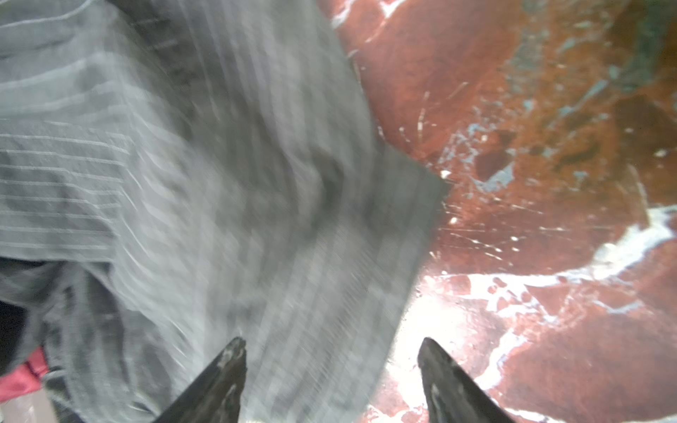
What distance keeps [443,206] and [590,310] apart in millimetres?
83

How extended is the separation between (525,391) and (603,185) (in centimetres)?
10.8

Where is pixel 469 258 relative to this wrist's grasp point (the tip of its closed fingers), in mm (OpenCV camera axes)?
(79, -27, 38)

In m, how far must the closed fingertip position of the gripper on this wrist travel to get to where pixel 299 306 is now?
0.06

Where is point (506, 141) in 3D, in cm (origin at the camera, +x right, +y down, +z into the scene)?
(9.0, -3.4, 12.1)

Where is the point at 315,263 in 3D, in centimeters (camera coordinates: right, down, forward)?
(-0.9, 2.9, 14.5)

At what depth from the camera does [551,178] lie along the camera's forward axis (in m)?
0.12

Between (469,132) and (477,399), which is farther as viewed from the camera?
(469,132)

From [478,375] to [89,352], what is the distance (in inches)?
12.75

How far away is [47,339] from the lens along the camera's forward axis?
0.24 m

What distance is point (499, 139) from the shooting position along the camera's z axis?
0.399 feet

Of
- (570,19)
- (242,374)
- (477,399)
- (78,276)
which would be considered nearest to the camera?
(477,399)

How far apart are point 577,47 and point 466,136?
0.177ft

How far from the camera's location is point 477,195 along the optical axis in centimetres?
12.8

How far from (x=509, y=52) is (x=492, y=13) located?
0.02 metres

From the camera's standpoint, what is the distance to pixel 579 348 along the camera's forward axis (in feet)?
0.40

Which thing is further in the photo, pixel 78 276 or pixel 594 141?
pixel 78 276

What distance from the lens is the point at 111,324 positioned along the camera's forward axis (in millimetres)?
205

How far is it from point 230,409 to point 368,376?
108 millimetres

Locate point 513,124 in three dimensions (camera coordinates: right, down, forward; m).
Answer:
(0.092, -0.042, 0.119)

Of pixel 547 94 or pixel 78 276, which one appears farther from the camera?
pixel 78 276

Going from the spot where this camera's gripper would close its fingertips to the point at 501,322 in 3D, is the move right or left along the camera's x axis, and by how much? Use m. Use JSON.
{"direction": "right", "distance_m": 0.096}

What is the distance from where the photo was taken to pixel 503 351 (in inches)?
5.22

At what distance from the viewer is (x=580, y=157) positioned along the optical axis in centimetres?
11.2

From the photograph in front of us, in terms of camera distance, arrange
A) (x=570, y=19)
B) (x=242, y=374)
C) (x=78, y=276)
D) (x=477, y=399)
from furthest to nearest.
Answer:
(x=78, y=276) > (x=570, y=19) > (x=242, y=374) > (x=477, y=399)

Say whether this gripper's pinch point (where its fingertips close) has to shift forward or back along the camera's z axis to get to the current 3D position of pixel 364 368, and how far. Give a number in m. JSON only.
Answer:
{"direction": "forward", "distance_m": 0.062}

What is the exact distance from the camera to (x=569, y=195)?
0.12 meters
